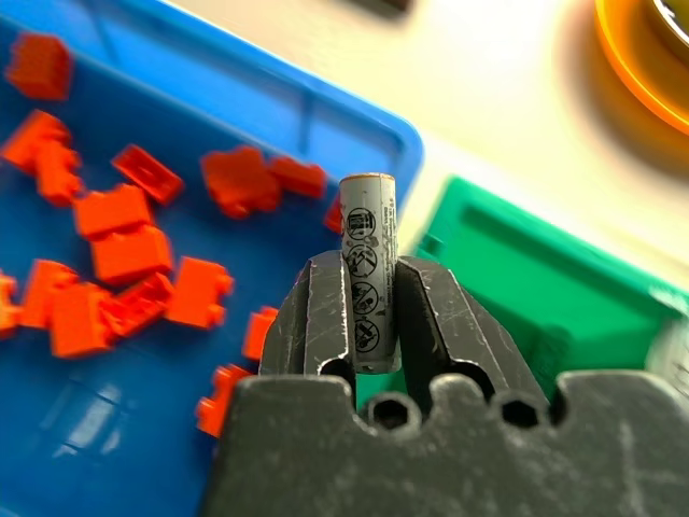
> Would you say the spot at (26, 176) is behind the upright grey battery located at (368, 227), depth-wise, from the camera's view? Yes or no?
Yes
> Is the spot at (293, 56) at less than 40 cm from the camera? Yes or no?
Yes
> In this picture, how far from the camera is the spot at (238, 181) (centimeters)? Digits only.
22.7
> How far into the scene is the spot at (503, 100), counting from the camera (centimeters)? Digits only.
30.4
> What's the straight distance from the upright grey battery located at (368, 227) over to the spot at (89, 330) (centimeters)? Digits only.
16.0
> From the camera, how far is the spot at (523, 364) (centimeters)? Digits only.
6.4
